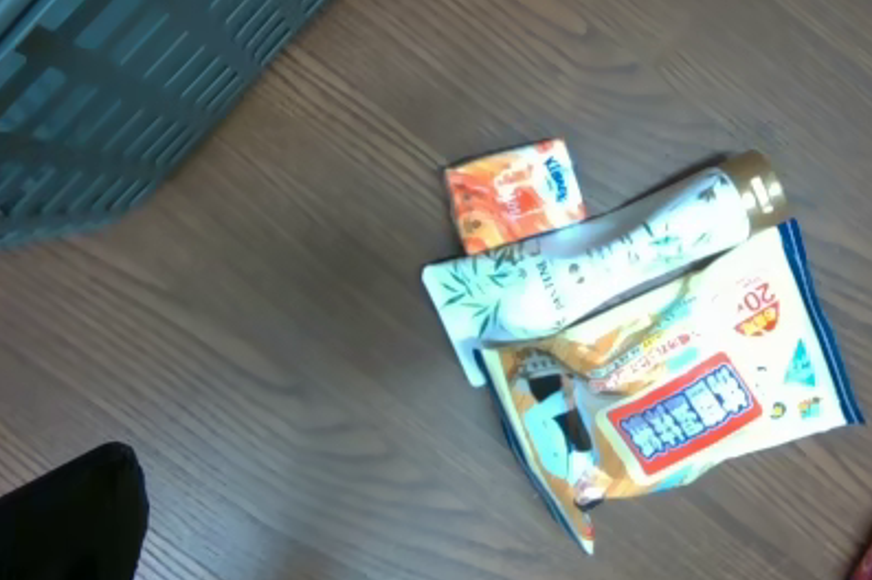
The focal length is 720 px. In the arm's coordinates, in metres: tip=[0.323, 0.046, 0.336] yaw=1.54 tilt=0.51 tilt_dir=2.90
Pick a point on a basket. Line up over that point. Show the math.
Basket: pixel (27, 16)
Where the gripper would land: (444, 312)
Gap right in the picture ~ -0.120 m
Gap up in the picture ~ 0.095 m
Picture right, in the arm's axes = (cos(yaw), sin(yaw)) = (cos(1.54), sin(1.54)) = (0.031, 1.000)
Picture up, in the arm's axes = (-sin(yaw), cos(yaw)) = (-1.000, 0.031)
Move = gap right * picture right + gap up * picture up = -0.120 * (0.031, 1.000) + 0.095 * (-1.000, 0.031) = (-0.099, -0.117) m
New position = tip + move = (0.323, 0.046) + (-0.099, -0.117) = (0.224, -0.071) m
Distance to move = sqrt((-0.099)**2 + (-0.117)**2) = 0.153 m
Lined up to begin with (within 0.02 m)? 0.153 >= 0.02, so no
